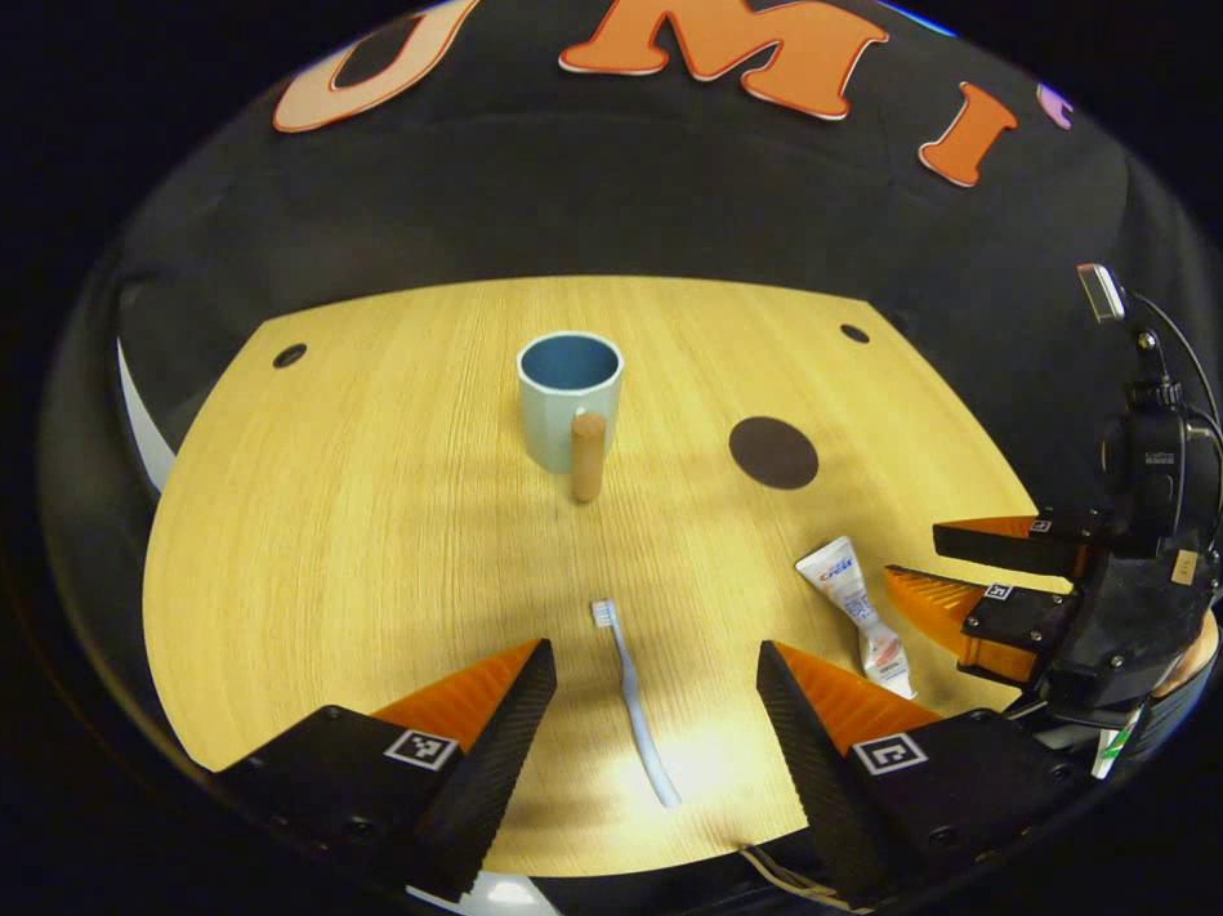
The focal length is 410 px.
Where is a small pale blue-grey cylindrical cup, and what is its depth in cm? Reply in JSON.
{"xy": [572, 362], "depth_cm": 31.7}
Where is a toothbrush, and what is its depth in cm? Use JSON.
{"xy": [606, 620], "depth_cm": 26.1}
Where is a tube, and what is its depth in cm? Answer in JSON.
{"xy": [830, 568], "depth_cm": 29.6}
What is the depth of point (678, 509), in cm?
32.5
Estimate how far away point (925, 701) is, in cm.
24.1
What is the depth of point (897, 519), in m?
0.348
